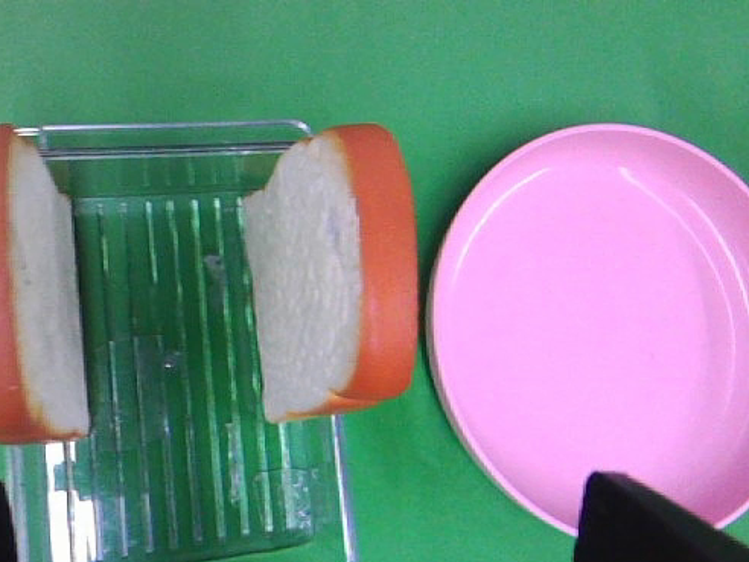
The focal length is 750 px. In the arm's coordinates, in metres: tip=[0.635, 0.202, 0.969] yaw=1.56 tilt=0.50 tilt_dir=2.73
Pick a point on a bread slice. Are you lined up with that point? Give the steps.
Bread slice: pixel (9, 242)
Spot straight below the gripper: (178, 442)
Gap right in the picture ~ -0.060 m
Gap up in the picture ~ 0.063 m
Picture right, in the arm's axes = (cos(yaw), sin(yaw)) = (cos(1.56), sin(1.56)) = (0.011, 1.000)
Picture up, in the arm's axes = (-sin(yaw), cos(yaw)) = (-1.000, 0.011)
Move = gap right * picture right + gap up * picture up = -0.060 * (0.011, 1.000) + 0.063 * (-1.000, 0.011) = (-0.064, -0.059) m
New position = tip + move = (0.635, 0.202) + (-0.064, -0.059) = (0.571, 0.143) m
Distance to move = sqrt((-0.064)**2 + (-0.059)**2) = 0.087 m
Lined up (within 0.02 m)? 0.087 >= 0.02, so no
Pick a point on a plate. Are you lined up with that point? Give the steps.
Plate: pixel (608, 303)
Spot straight below the gripper: (178, 442)
Gap right in the picture ~ 0.223 m
Gap up in the picture ~ 0.074 m
Picture right, in the arm's axes = (cos(yaw), sin(yaw)) = (cos(1.56), sin(1.56)) = (0.011, 1.000)
Picture up, in the arm's axes = (-sin(yaw), cos(yaw)) = (-1.000, 0.011)
Move = gap right * picture right + gap up * picture up = 0.223 * (0.011, 1.000) + 0.074 * (-1.000, 0.011) = (-0.072, 0.224) m
New position = tip + move = (0.635, 0.202) + (-0.072, 0.224) = (0.563, 0.426) m
Distance to move = sqrt((-0.072)**2 + 0.224**2) = 0.235 m
Lined up (within 0.02 m)? 0.235 >= 0.02, so no
